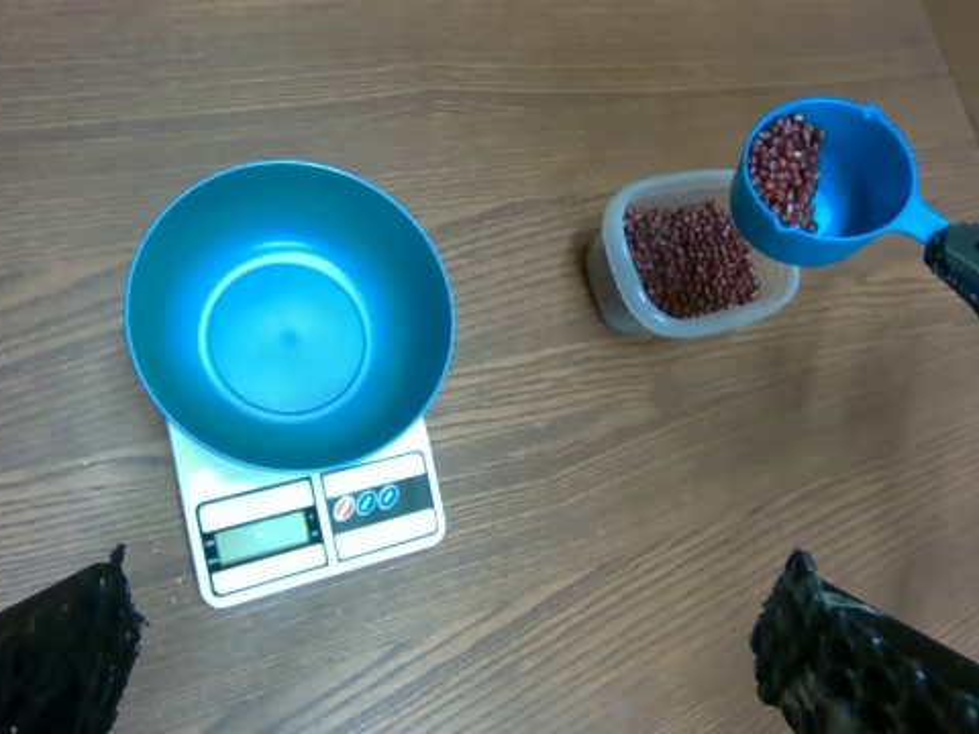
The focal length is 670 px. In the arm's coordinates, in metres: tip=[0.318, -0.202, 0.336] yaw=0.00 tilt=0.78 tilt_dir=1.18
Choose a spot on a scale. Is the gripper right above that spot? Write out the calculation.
Scale: pixel (319, 533)
Spot straight below the gripper: (265, 551)
Error right in the picture ≈ 0.031 m
Error up in the picture ≈ 0.010 m
Picture right, in the arm's axes = (cos(yaw), sin(yaw)) = (cos(0.00), sin(0.00)) = (1.000, 0.000)
Picture up, in the arm's axes = (-sin(yaw), cos(yaw)) = (0.000, 1.000)
Move = error right · picture right + error up · picture up = 0.031 · (1.000, 0.000) + 0.010 · (0.000, 1.000) = (0.031, 0.010) m
Goal = tip + move = (0.318, -0.202) + (0.031, 0.010) = (0.349, -0.192) m
Distance to move = √(0.031² + 0.010²) = 0.033 m
Lined up (within 0.02 m)? 0.033 ≥ 0.02, so no
